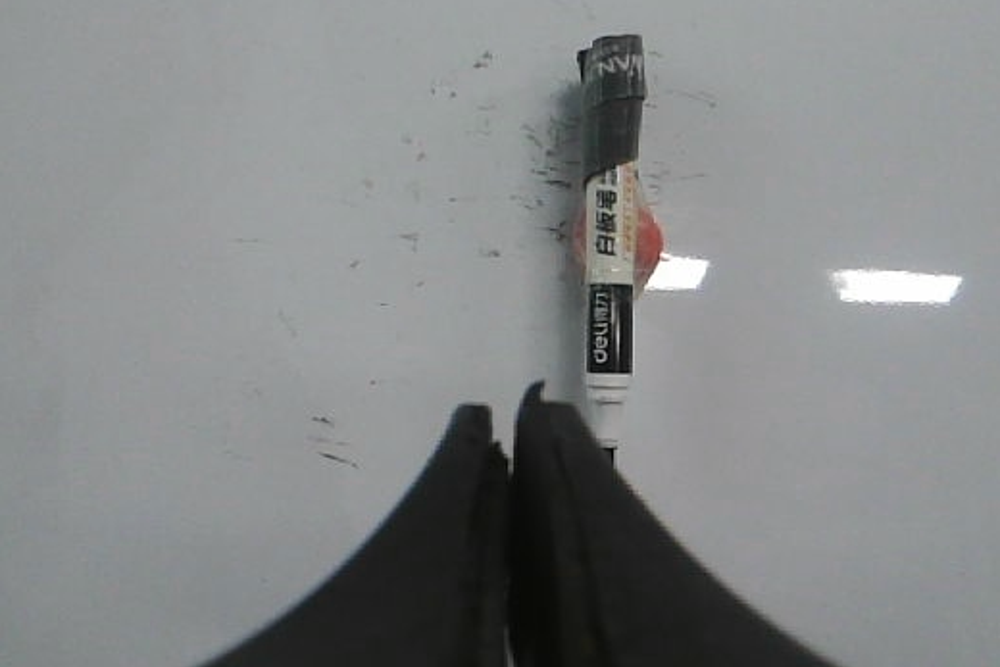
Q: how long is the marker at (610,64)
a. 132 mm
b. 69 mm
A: a
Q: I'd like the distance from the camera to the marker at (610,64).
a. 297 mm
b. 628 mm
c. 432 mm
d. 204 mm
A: a
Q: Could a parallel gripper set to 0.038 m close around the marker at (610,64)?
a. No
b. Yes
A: b
